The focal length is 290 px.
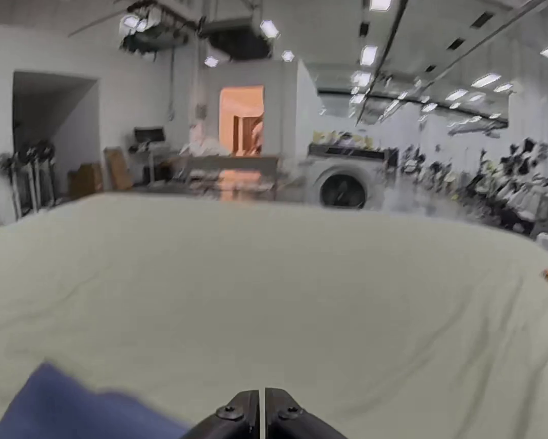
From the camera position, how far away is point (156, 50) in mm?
5937

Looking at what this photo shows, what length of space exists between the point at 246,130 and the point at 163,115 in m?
2.106

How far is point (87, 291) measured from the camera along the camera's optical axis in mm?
395

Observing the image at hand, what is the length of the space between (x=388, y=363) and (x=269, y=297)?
19.6 centimetres

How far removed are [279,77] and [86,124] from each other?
4.398 meters

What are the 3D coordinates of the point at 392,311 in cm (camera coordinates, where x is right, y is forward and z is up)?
(16.8, 37.4, -12.5)

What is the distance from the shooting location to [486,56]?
6256 millimetres

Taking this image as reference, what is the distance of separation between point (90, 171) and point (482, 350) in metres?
5.976

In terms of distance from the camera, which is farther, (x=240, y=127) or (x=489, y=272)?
(x=240, y=127)

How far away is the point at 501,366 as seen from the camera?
243 mm

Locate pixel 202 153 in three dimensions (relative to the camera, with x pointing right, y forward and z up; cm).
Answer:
(-56.6, 227.6, 54.3)

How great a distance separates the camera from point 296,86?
6524mm

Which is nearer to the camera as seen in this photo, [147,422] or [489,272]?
[147,422]

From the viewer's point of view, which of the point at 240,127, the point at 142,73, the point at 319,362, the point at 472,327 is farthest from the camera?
the point at 240,127

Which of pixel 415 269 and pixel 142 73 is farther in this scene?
pixel 142 73

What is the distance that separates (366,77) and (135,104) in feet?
20.609

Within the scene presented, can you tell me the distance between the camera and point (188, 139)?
657.6cm

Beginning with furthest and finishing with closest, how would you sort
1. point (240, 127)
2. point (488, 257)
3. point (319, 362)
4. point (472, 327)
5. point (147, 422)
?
point (240, 127) → point (488, 257) → point (472, 327) → point (319, 362) → point (147, 422)

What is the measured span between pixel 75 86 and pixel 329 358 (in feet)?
21.674

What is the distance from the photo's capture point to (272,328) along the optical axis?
1.089ft

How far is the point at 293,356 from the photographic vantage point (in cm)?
28.5

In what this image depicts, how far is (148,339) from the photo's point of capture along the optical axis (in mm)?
300

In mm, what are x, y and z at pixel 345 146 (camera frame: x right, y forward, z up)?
(509, 2034, 538)
